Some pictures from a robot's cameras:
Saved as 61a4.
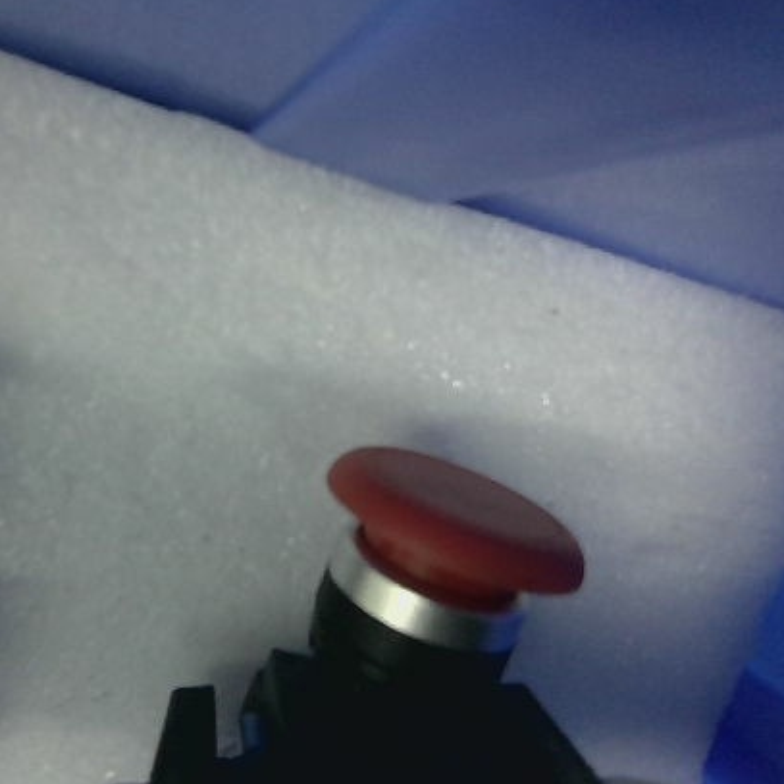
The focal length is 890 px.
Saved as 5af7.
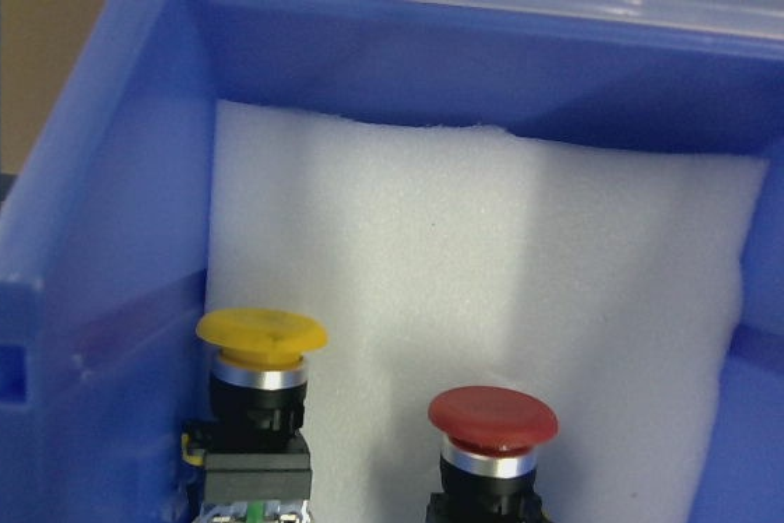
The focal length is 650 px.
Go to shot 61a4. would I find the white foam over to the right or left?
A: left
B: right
A
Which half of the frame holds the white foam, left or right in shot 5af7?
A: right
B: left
A
